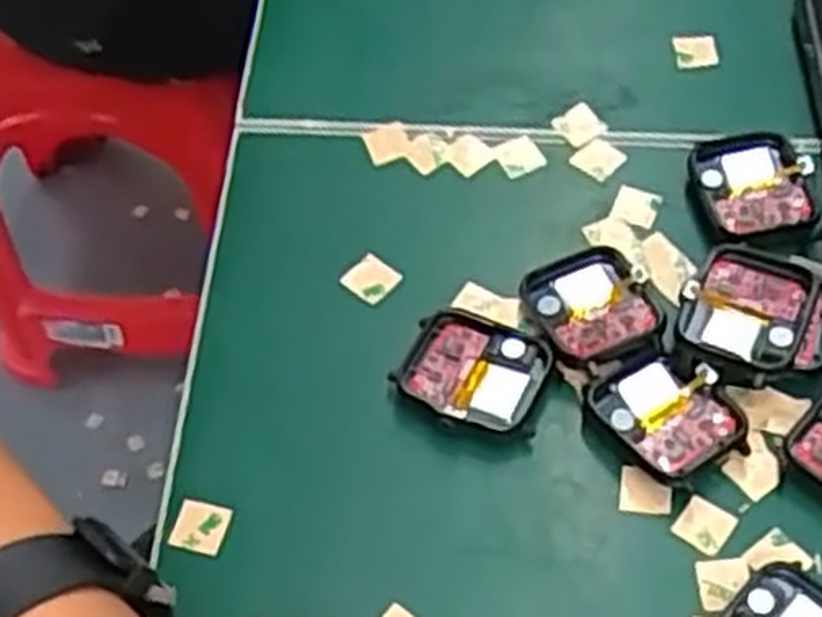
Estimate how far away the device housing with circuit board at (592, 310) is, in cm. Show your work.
Edges: (540, 336), (644, 284)
Real size ~ 3.8 cm
Apparent size = sqrt((644 - 540)**2 + (336 - 284)**2) = 116 px
Focal length ~ 1150 px
Distance from the camera = focal length * real size / apparent size = 1150 * 3.8 / 116 = 37.7 cm
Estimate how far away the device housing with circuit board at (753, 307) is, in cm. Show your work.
Edges: (675, 318), (821, 318)
Real size ~ 4.8 cm
Apparent size = 821 - 675 = 146 px
Distance from the camera = focal length * real size / apparent size = 1150 * 4.8 / 146 = 37.8 cm
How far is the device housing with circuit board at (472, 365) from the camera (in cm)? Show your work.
Edges: (409, 348), (539, 401)
Real size ~ 4.4 cm
Apparent size = sqrt((539 - 409)**2 + (401 - 348)**2) = 140 px
Distance from the camera = focal length * real size / apparent size = 1150 * 4.4 / 140 = 36.1 cm
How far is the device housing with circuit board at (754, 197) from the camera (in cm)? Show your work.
Edges: (687, 190), (815, 190)
Real size ~ 4.4 cm
Apparent size = 815 - 687 = 128 px
Distance from the camera = focal length * real size / apparent size = 1150 * 4.4 / 128 = 39.5 cm
